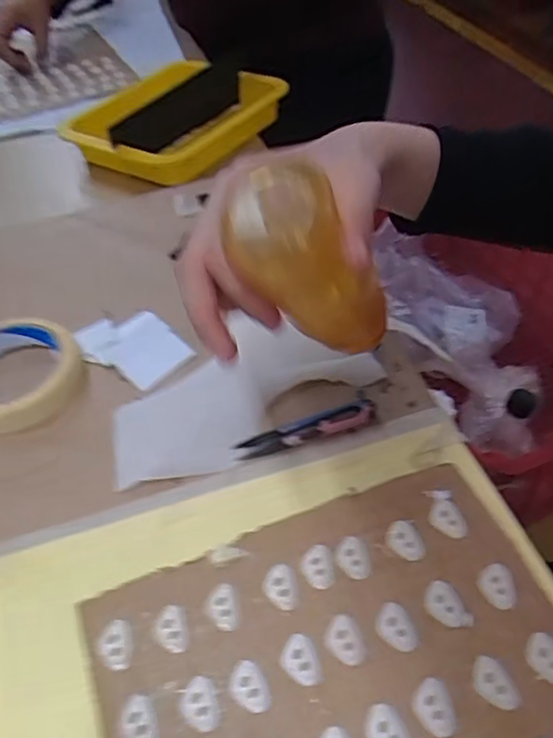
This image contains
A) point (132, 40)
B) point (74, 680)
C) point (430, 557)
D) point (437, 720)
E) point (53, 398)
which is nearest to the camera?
point (437, 720)

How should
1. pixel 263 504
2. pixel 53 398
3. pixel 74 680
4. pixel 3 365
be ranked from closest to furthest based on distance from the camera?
pixel 74 680, pixel 263 504, pixel 53 398, pixel 3 365

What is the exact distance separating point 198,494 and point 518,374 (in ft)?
2.049

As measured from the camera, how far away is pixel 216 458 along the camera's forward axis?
15.05 inches

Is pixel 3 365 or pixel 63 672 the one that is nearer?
pixel 63 672

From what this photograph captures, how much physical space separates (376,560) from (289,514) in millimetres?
60

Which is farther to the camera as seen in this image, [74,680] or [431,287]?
[431,287]

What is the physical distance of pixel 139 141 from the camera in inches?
28.91

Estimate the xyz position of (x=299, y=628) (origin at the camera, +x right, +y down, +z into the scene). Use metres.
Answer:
(0.012, 0.140, 0.296)

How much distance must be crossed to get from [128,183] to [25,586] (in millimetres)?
525

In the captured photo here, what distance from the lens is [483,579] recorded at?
309 millimetres

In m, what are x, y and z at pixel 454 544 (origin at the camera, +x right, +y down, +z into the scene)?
(0.105, 0.103, 0.325)

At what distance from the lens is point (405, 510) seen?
0.343m

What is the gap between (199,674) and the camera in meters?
0.284

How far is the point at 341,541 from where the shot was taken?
331 millimetres

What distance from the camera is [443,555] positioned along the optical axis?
1.052 ft

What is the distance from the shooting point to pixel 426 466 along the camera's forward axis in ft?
1.207

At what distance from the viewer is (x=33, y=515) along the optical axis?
1.199 feet

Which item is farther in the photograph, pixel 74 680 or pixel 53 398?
pixel 53 398

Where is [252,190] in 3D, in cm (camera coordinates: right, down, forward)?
(-0.9, -7.1, 24.5)

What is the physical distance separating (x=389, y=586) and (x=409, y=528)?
0.126ft

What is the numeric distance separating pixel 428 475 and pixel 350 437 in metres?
0.058

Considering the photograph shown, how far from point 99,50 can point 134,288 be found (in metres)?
0.653
